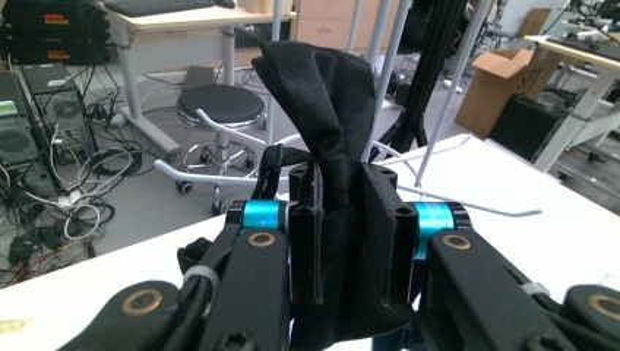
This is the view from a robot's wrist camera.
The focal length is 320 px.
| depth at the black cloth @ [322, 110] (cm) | 8.6 |
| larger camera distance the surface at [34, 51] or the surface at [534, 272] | surface at [34, 51] |
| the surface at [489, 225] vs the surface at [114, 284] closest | surface at [114, 284] |
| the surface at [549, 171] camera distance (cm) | 200.9 |
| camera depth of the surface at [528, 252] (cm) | 45.8 |
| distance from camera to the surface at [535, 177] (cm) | 66.7 |
